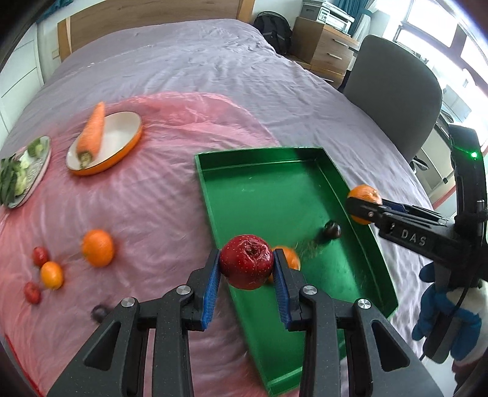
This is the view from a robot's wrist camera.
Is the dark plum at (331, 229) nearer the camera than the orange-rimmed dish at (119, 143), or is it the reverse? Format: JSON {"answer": "dark plum"}
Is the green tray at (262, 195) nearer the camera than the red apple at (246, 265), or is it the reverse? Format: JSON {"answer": "red apple"}
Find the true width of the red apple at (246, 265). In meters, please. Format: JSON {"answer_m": 0.031}
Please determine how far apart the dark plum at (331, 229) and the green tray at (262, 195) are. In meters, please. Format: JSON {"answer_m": 0.106}
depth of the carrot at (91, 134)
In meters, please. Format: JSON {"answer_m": 0.223}
